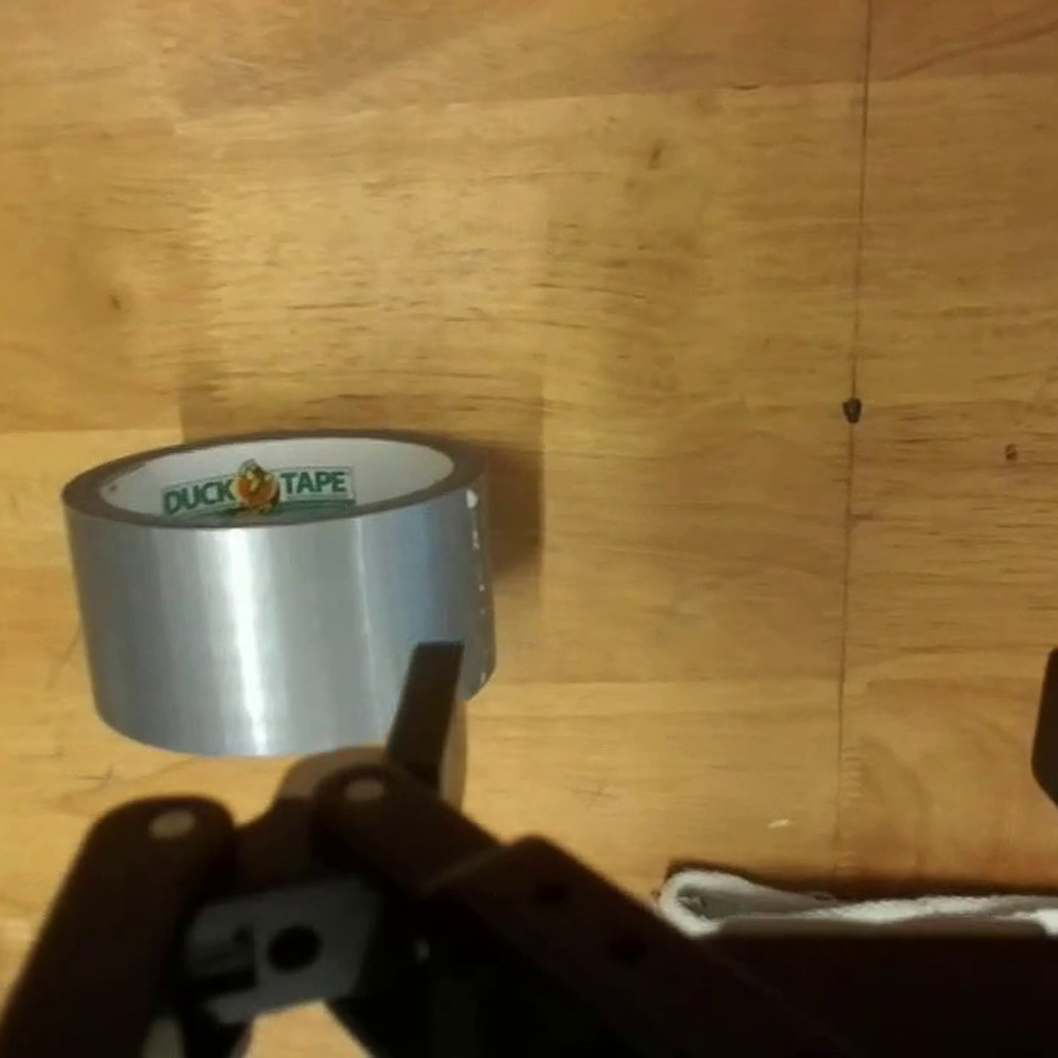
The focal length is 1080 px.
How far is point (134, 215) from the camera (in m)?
0.271
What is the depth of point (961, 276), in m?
0.264
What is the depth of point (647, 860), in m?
0.322
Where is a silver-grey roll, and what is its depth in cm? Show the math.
Position in the image: (276, 548)
Opposite edges: (78, 606), (488, 581)
Size in the image = √((488 − 78)² + (606 − 581)²) = 411 px
Actual size ≈ 8.6 cm
Depth = focal length × actual size ÷ size in the image = 1080 × 8.6 ÷ 411 = 22.6 cm
